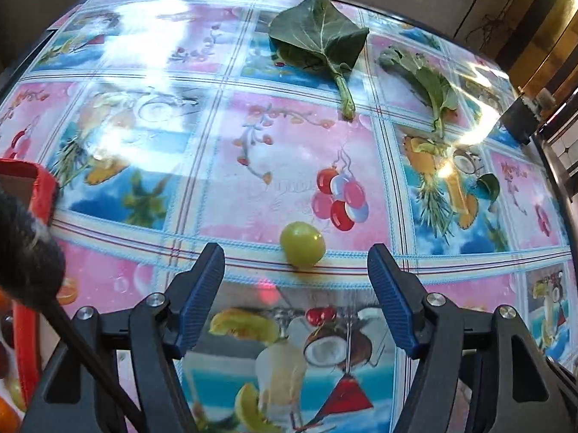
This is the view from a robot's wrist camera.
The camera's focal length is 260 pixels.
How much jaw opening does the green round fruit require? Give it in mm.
26 mm
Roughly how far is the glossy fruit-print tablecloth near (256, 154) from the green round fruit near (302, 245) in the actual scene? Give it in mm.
75 mm
